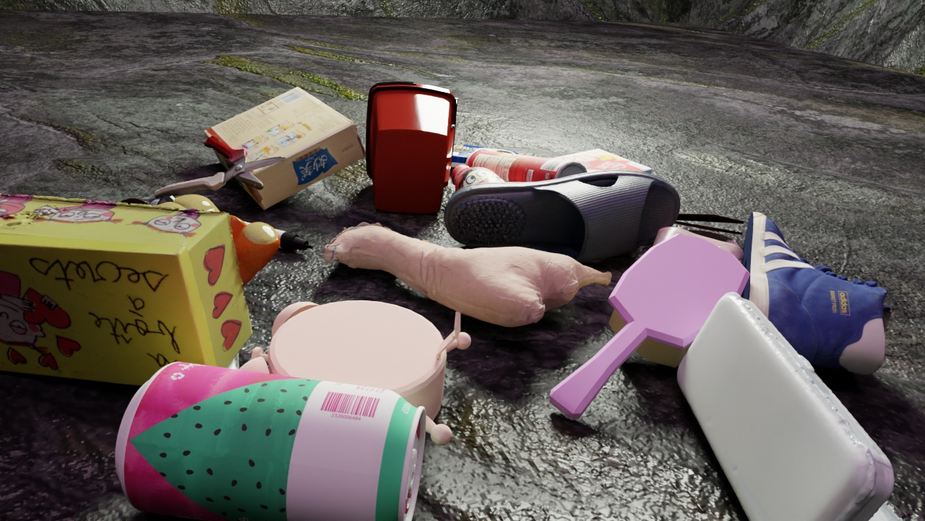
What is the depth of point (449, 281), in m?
0.642
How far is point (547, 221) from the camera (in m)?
0.691
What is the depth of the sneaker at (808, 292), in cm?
63.8
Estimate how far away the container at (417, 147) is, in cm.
89.0
